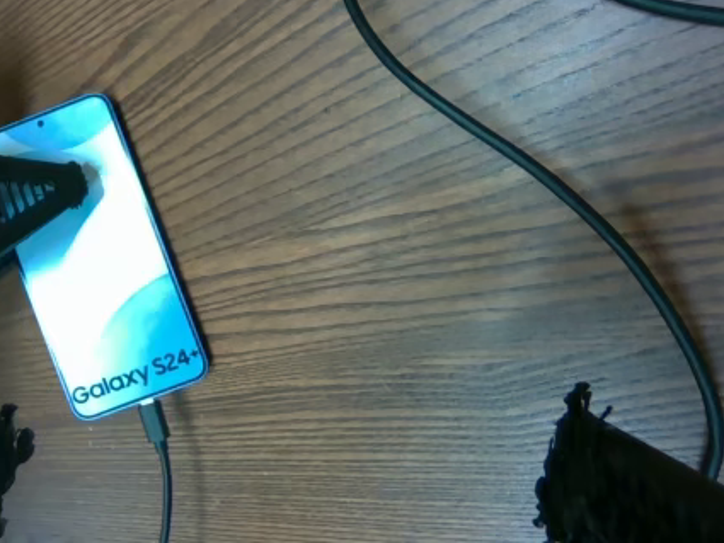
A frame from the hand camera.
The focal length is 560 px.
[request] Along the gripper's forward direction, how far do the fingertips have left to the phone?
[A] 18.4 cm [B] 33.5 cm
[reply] [A] 18.4 cm
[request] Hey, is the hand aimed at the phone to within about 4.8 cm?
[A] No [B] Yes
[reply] [A] No
